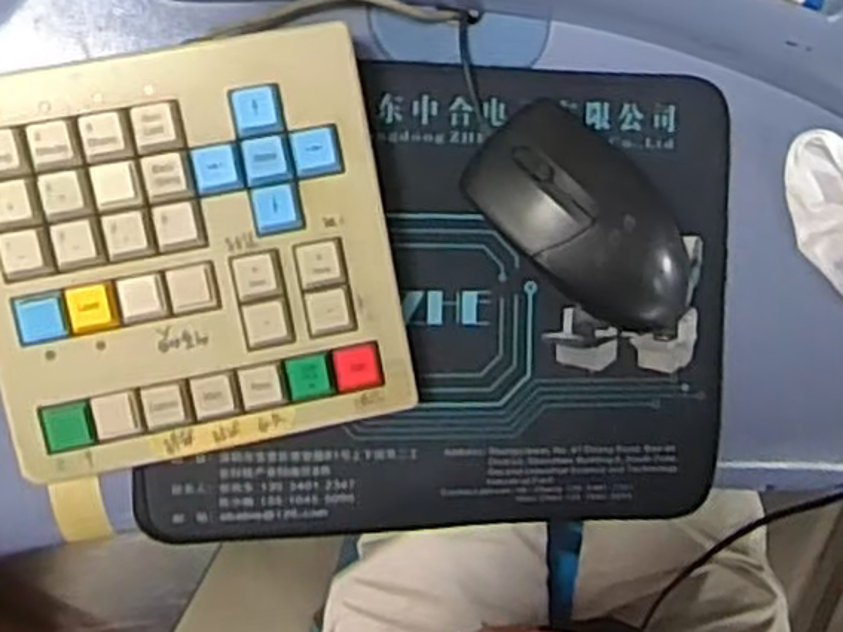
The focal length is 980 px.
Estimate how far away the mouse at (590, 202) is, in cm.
41.5
